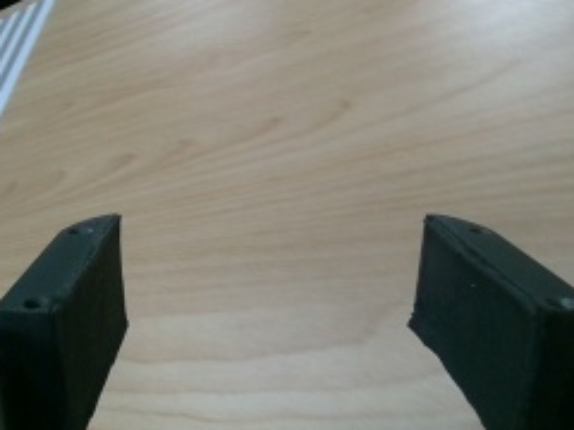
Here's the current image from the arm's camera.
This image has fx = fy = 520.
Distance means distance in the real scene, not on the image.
**Report the point-to-point distance between point (99,53) and point (276,414). Answer in a sentence.**
They're about 0.289 m apart.

**I'd like the distance from the camera to point (99,53). Answer in a sentence.**
That's 0.355 m.

**Roughly how far is point (15,404) from point (393,161) in the actual scene? Tell me briefly.**
0.166 m or so.

**Figure out whether point (92,326) or point (563,256) is nearer the camera. Answer in a sentence.**
That would be point (92,326).

